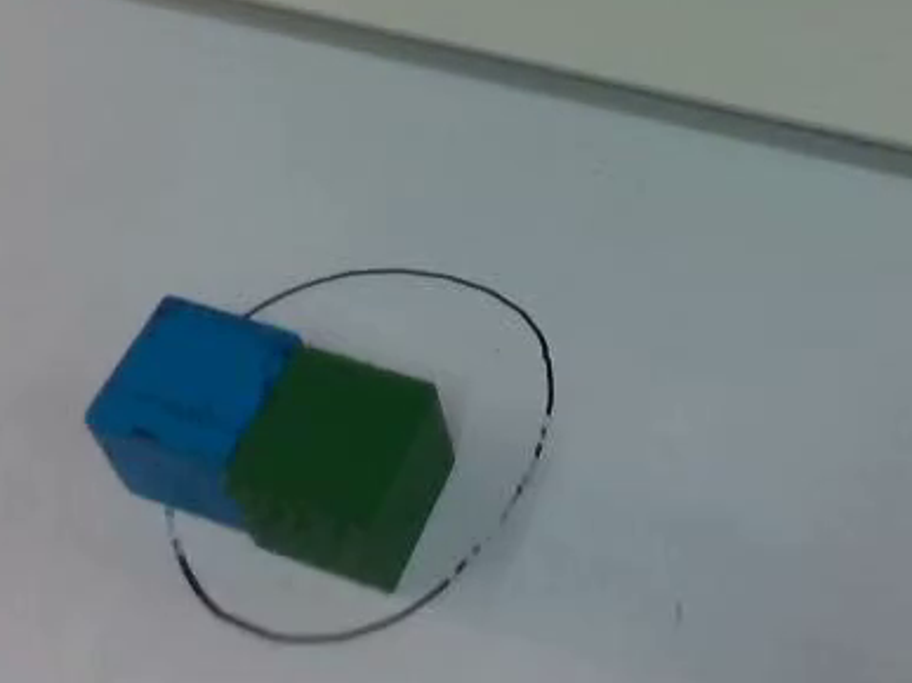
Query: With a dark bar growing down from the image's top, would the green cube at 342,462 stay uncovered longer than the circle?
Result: No
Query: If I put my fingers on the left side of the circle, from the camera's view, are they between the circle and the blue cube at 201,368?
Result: Yes
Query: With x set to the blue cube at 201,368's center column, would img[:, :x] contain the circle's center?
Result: No
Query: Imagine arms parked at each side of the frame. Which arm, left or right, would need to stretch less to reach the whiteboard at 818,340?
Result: Right
